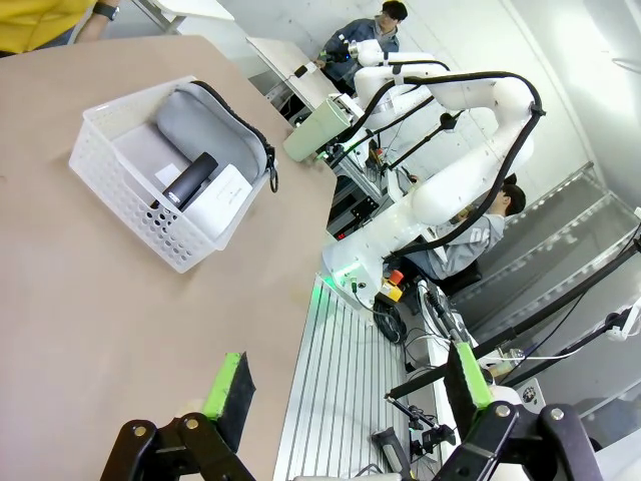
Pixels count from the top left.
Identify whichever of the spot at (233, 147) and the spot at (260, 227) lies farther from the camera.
the spot at (260, 227)

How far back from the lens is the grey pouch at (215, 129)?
50.2cm

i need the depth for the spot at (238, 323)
43.8cm

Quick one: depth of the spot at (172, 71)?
65.3cm

